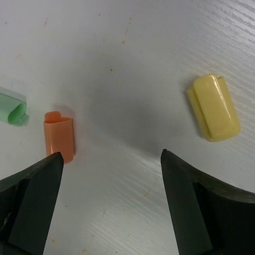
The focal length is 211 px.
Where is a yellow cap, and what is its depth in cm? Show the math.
Location: (216, 109)
Opposite edges: (202, 76), (225, 140)
Apparent size = sqrt((225 - 202)^2 + (140 - 76)^2) = 68 px
Physical size: about 4.5 cm
Distance from the camera = focal length * physical size / apparent size = 211 * 4.5 / 68 = 14.0 cm
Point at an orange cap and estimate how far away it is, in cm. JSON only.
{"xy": [59, 135], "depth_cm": 17.0}
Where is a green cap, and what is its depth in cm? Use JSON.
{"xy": [1, 107], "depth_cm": 17.8}
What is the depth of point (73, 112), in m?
0.18
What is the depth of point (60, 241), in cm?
23.2
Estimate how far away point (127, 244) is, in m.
0.20
